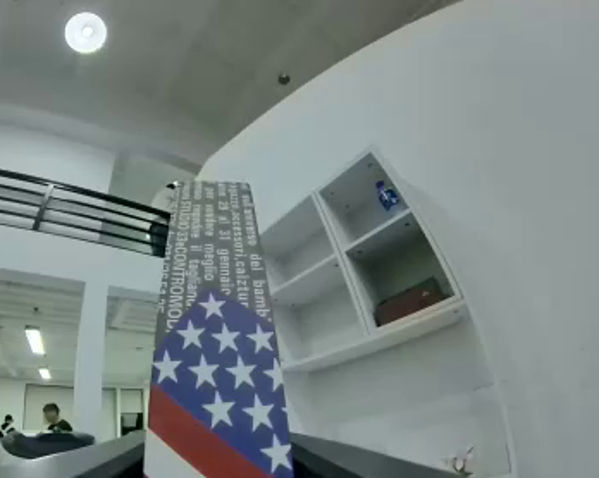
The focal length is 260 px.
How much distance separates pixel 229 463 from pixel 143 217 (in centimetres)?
377.8

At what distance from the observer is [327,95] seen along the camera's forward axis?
1806mm

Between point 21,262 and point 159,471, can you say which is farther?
point 21,262

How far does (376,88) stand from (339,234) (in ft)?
3.327

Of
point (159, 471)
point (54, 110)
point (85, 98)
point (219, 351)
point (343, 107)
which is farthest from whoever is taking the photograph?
point (85, 98)

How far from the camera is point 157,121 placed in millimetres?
3894

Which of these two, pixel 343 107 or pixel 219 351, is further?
pixel 343 107

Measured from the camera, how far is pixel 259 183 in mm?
2057

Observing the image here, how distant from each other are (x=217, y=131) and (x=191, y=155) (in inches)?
37.47

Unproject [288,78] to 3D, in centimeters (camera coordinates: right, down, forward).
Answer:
(-6.1, -280.8, 445.7)

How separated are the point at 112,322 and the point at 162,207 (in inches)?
74.05

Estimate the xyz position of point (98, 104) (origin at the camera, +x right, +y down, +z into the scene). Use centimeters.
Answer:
(-292.3, -234.3, 322.1)

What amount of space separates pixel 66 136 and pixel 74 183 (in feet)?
3.226

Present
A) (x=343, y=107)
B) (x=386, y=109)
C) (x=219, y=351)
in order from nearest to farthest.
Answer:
(x=219, y=351) → (x=386, y=109) → (x=343, y=107)

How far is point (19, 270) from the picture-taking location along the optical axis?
1.431 m

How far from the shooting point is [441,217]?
42.52 inches

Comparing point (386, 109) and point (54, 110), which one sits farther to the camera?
point (54, 110)

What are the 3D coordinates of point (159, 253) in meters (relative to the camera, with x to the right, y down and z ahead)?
(-1.777, 0.139, 3.022)

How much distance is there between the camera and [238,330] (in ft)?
0.302

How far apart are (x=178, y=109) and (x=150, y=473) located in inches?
202.13

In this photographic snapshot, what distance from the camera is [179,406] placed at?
6.6cm

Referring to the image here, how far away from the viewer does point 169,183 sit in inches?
165.17

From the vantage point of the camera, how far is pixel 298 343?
119.1cm
